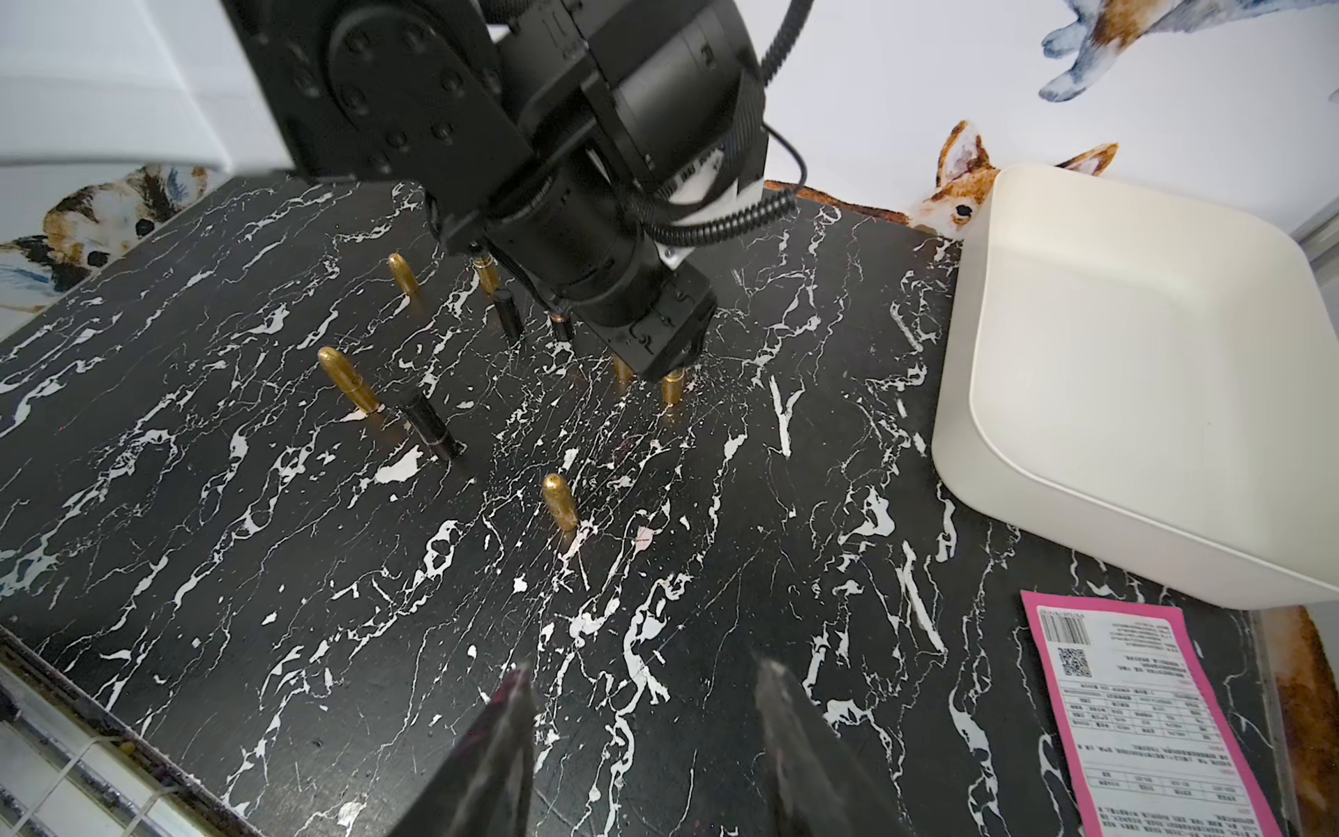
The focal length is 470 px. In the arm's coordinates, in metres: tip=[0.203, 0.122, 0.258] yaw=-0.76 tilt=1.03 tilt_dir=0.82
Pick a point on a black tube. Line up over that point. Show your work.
Black tube: at (427, 427)
Where the gripper would land: (659, 726)
Gap right in the image: about -0.181 m
Gap up in the image: about 0.184 m
Image right, in the arm's axes = (cos(yaw), sin(yaw)) = (cos(-0.76), sin(-0.76)) = (0.725, -0.689)
Image up, in the arm's axes = (-sin(yaw), cos(yaw)) = (0.689, 0.725)
Move = gap right * image right + gap up * image up = -0.181 * (0.725, -0.689) + 0.184 * (0.689, 0.725) = (-0.004, 0.258) m
New position = tip + move = (0.203, 0.122) + (-0.004, 0.258) = (0.199, 0.380) m
Length of the move = sqrt((-0.004)^2 + 0.258^2) = 0.258 m
Lined up already (within 0.02 m)? 0.258 >= 0.02, so no
